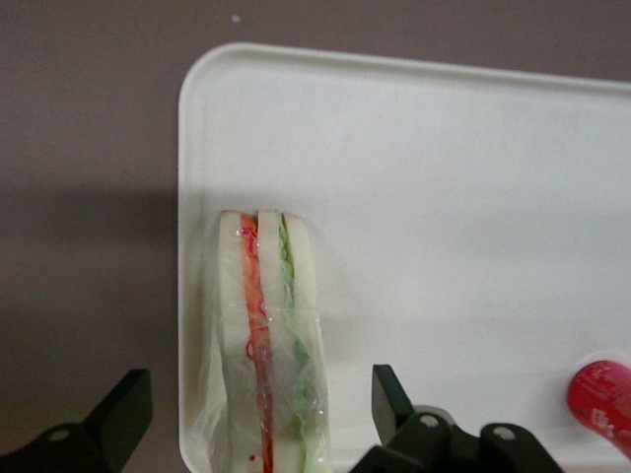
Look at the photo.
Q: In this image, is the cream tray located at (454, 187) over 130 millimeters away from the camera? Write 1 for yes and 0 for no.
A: 1
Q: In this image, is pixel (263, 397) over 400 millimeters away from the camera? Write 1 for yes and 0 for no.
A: 0
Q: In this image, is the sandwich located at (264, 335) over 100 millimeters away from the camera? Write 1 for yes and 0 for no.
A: 1
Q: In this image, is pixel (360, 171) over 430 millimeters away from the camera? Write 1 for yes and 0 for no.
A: 0
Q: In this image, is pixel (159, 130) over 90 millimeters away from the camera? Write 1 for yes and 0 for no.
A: 1
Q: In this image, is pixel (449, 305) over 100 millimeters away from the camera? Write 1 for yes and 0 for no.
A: 1
